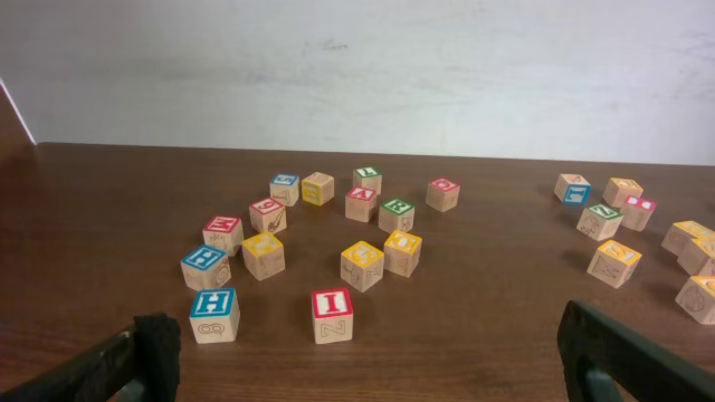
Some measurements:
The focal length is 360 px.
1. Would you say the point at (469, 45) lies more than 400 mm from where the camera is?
yes
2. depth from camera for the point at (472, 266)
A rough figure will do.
377 mm
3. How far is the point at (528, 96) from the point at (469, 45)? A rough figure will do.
132 mm
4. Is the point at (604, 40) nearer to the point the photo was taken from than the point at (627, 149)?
yes
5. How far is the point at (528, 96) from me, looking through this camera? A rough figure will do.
583 mm
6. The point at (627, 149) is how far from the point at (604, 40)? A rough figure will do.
202 mm
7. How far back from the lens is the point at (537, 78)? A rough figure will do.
567 mm
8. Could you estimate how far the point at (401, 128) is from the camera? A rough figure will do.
615 mm
